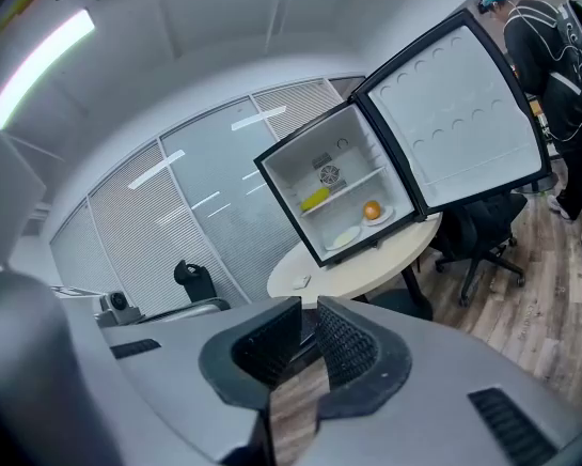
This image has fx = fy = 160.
Who's farther from the camera here, the orange at (372, 208) or the banana at (316, 198)? -> the banana
So which is further, the surface at (271, 139) or the surface at (429, 107)? -> the surface at (271, 139)
Next, the distance between the surface at (168, 270) and the banana at (316, 198). -> about 1.506 m
Answer this for the image: the surface at (339, 208) closer to the camera than the surface at (168, 270)? (yes/no) -> yes
Given the surface at (258, 226) and the surface at (428, 223), return the one closer to the camera. -> the surface at (428, 223)
Please tell me the depth of the surface at (356, 218) as seen from the camera. -> about 0.697 m
